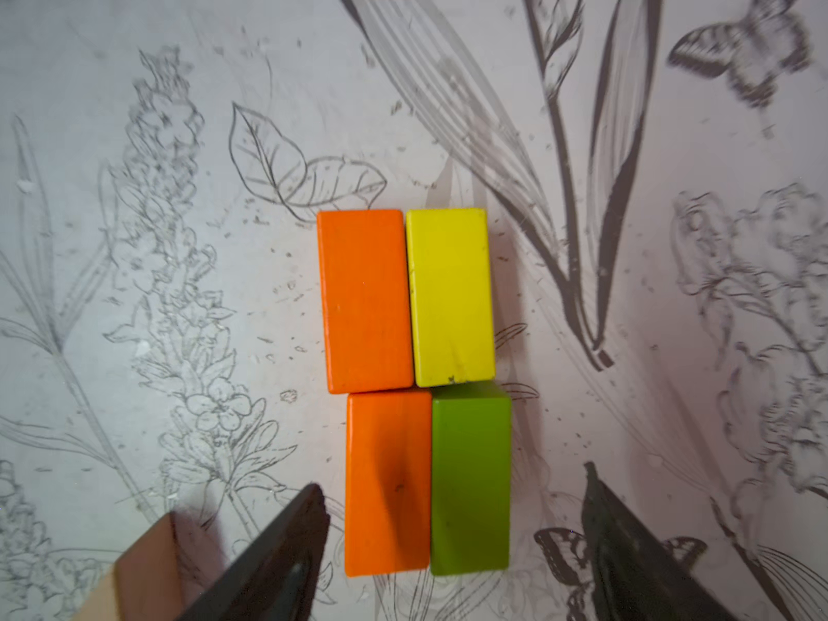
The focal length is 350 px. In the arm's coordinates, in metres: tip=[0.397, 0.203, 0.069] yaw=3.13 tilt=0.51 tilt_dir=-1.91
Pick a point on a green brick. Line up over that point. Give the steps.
Green brick: at (470, 408)
Where the gripper would land: (440, 455)
Gap right in the picture ≈ 0.011 m
Gap up in the picture ≈ 0.016 m
Picture right, in the arm's axes = (cos(yaw), sin(yaw)) = (cos(3.13), sin(3.13)) = (-1.000, 0.012)
Picture up, in the arm's axes = (-sin(yaw), cos(yaw)) = (-0.012, -1.000)
Move = gap right × picture right + gap up × picture up = 0.011 × (-1.000, 0.012) + 0.016 × (-0.012, -1.000) = (-0.011, -0.016) m
Target = tip + move = (0.397, 0.203) + (-0.011, -0.016) = (0.386, 0.187) m
Distance to move = √((-0.011)² + (-0.016)²) = 0.019 m
Already lined up (within 0.02 m)? 0.019 < 0.02, so yes
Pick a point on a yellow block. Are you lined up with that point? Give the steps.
Yellow block: at (446, 234)
Where the gripper would land: (440, 455)
Gap right in the picture ≈ 0.001 m
Gap up in the picture ≈ 0.075 m
Picture right, in the arm's axes = (cos(yaw), sin(yaw)) = (cos(3.13), sin(3.13)) = (-1.000, 0.012)
Picture up, in the arm's axes = (-sin(yaw), cos(yaw)) = (-0.012, -1.000)
Move = gap right × picture right + gap up × picture up = 0.001 × (-1.000, 0.012) + 0.075 × (-0.012, -1.000) = (-0.002, -0.075) m
Target = tip + move = (0.397, 0.203) + (-0.002, -0.075) = (0.395, 0.128) m
Distance to move = √((-0.002)² + (-0.075)²) = 0.075 m
Lined up (within 0.02 m)? 0.075 ≥ 0.02, so no
